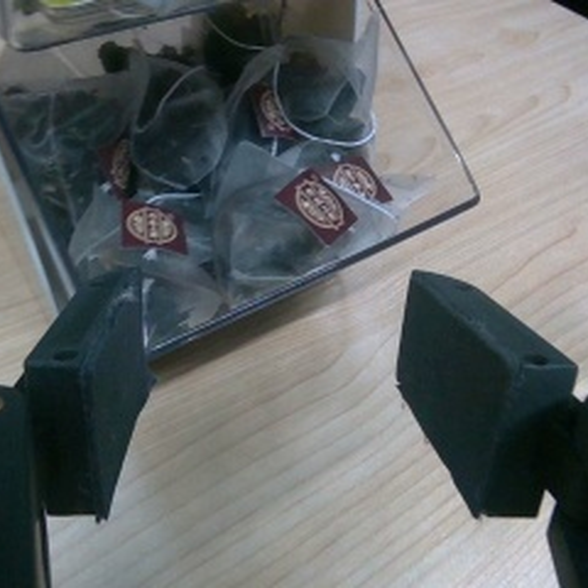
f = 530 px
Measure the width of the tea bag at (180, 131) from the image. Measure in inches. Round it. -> 1 in
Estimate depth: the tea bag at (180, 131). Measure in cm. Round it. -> 16 cm
